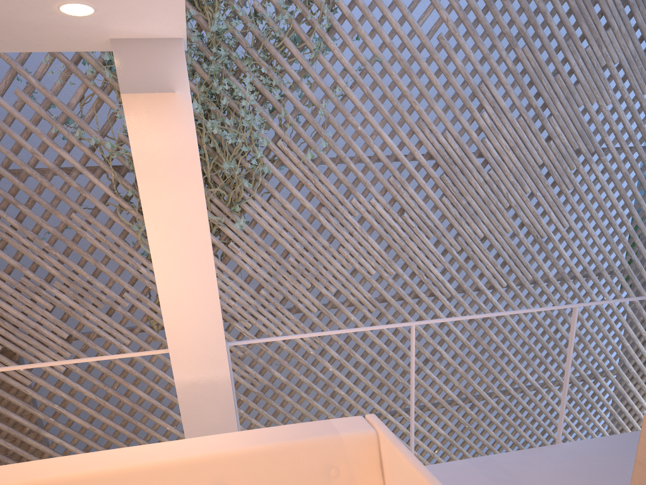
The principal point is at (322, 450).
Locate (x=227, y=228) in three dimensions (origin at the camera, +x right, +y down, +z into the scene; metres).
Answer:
(-0.50, -1.17, 2.74)

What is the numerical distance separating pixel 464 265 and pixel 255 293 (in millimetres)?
1350

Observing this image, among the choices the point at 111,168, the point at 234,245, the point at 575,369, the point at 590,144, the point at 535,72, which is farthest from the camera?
the point at 575,369

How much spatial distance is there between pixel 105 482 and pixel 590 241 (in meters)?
5.03

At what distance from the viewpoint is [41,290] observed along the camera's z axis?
8.42 ft

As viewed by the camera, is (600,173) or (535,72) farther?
(600,173)

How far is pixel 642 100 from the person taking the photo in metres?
3.25

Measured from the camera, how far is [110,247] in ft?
8.51

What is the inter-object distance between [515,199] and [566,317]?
93cm

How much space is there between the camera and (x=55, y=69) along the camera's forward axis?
3.40 metres

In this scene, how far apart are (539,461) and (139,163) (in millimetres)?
1455

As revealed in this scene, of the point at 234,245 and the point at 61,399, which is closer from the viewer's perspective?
the point at 234,245

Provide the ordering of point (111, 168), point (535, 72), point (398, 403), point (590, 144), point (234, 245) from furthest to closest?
point (398, 403) > point (590, 144) > point (535, 72) > point (234, 245) > point (111, 168)

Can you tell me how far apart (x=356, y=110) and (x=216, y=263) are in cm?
111

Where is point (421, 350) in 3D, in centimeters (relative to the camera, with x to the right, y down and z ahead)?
(64, -66, 339)

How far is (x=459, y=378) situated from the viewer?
12.0ft

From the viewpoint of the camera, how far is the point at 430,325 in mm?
3348

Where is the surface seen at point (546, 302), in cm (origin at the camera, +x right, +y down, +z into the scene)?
(157, -105, 365)

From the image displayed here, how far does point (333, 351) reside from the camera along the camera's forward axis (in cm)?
319

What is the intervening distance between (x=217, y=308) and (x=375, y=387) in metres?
2.12

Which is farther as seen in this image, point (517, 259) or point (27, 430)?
point (517, 259)

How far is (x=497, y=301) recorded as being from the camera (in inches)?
136

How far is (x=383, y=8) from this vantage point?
8.54 ft
